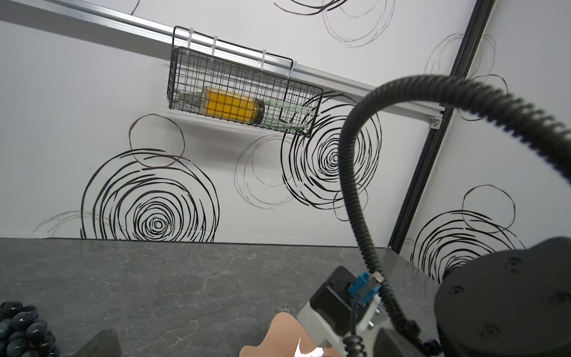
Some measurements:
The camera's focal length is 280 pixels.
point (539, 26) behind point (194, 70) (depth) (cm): 19
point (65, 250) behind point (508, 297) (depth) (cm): 35
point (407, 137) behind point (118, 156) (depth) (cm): 32
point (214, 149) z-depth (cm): 66
